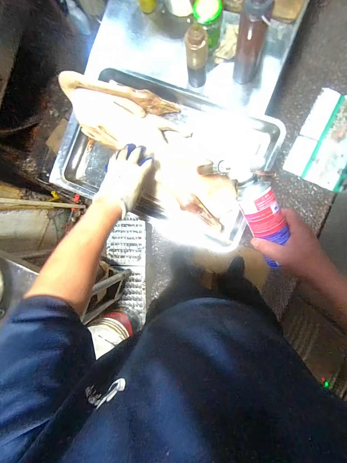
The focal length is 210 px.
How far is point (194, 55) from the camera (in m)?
0.557
